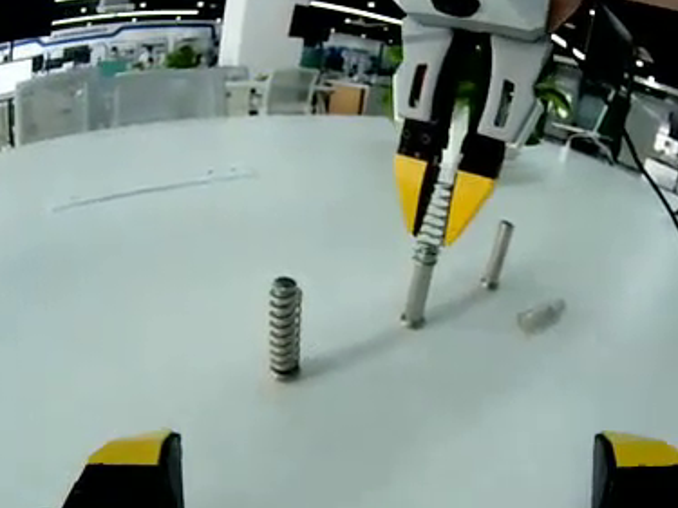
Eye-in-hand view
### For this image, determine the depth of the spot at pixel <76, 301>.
237mm, roughly.

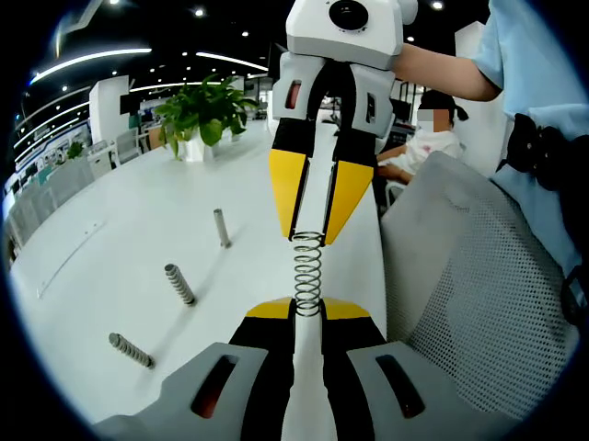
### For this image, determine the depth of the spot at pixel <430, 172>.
240mm, roughly.

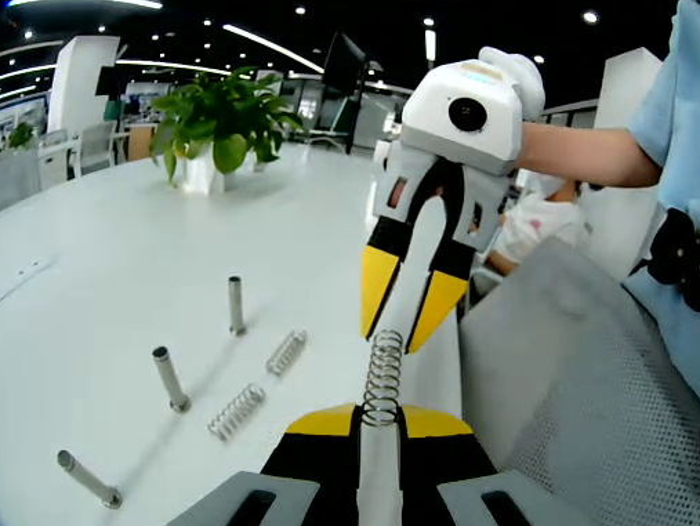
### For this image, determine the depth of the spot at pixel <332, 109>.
5456mm, roughly.

